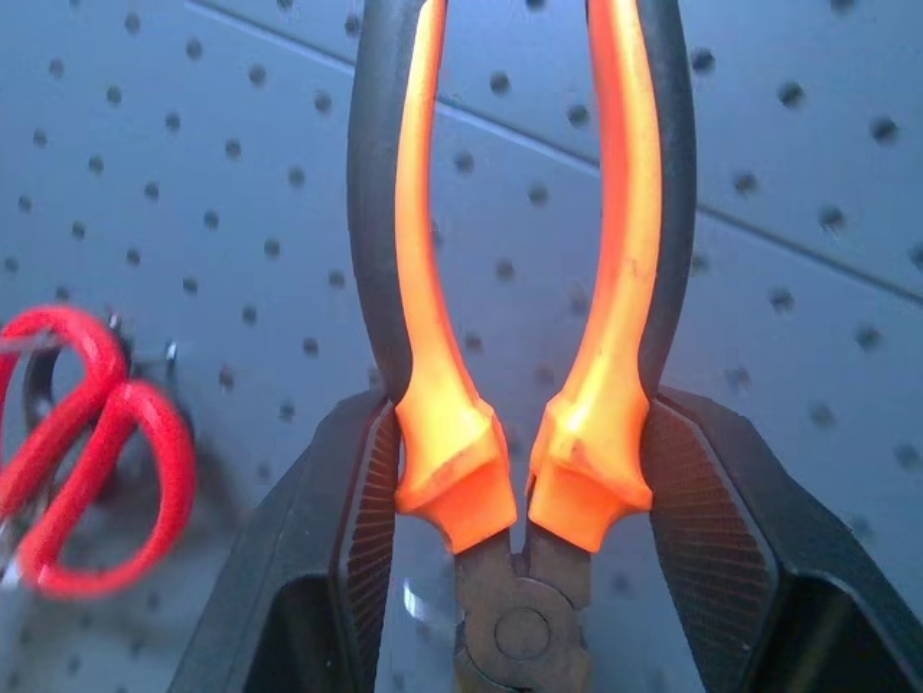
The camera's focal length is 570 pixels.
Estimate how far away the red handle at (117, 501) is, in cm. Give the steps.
Actual size: about 3.5 cm
Edge pixels: (71, 473), (177, 537)
Size in pixels = sqrt((177 - 71)^2 + (537 - 473)^2) = 124 px
Depth = focal length * actual size / size in pixels = 570 * 3.5 / 124 = 16.1 cm
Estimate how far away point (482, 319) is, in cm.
16.7
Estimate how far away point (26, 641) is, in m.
0.21
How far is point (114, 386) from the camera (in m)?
0.16
